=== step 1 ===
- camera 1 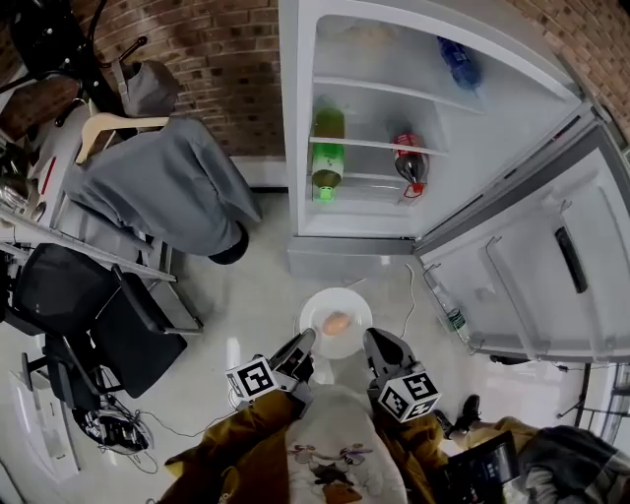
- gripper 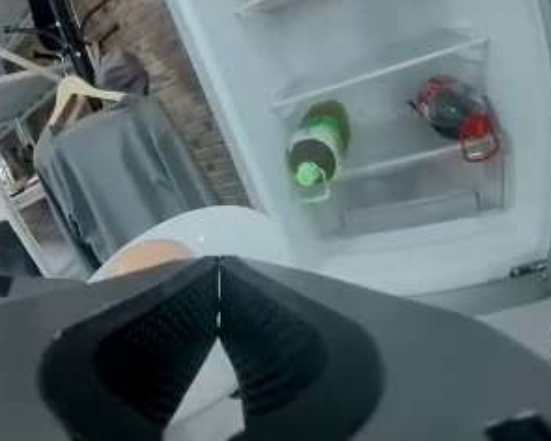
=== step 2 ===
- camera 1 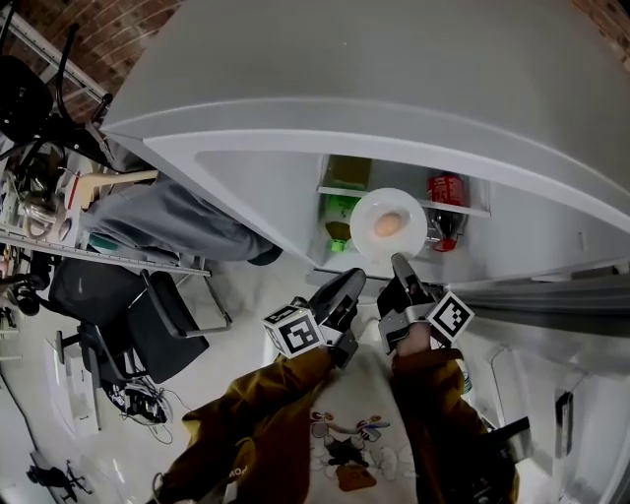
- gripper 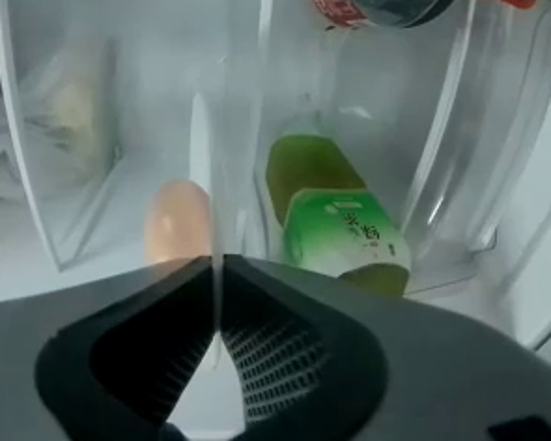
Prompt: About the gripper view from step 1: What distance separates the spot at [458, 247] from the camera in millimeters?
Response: 507 mm

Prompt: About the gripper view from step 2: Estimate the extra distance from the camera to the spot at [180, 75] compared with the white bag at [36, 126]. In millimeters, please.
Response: 109 mm

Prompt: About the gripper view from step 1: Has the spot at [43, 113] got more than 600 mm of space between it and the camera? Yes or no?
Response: Yes

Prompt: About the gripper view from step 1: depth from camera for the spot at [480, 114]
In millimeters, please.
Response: 403 mm

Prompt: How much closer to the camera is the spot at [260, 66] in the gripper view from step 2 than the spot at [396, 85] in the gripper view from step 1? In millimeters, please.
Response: 493 mm

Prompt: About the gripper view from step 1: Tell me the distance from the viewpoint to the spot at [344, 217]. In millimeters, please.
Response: 606 mm

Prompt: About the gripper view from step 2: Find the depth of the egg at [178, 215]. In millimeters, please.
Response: 145 mm

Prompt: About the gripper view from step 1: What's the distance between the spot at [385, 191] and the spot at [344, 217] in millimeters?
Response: 99 mm

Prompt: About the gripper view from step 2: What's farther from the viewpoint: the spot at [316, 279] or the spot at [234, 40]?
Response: The spot at [234, 40]

